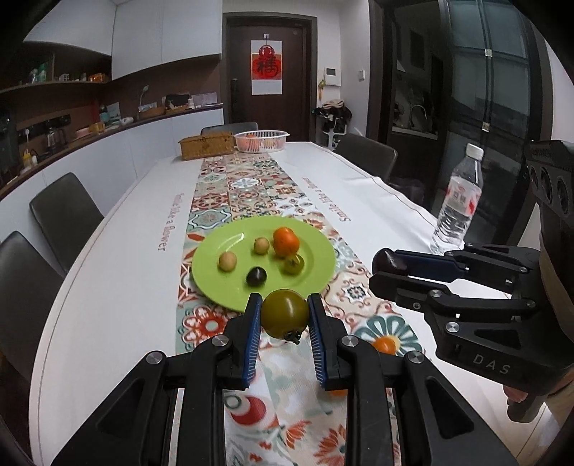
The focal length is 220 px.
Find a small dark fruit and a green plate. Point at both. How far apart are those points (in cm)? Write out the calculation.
Small dark fruit: at (255, 276), depth ≈ 28.5 cm
Green plate: at (215, 283), depth ≈ 28.8 cm
Gap across the image ≈ 5.8 cm
Depth gap = 28.8 − 28.5 = 0.3 cm
Total distance = √(gap across the image² + depth gap²) = √(5.8² + 0.3²) = 5.8 cm
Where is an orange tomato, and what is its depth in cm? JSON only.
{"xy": [286, 241], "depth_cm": 32.1}
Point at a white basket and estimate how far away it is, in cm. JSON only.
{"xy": [261, 140], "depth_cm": 88.0}
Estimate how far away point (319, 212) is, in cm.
47.4
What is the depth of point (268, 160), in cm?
82.3
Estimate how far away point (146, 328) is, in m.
0.232
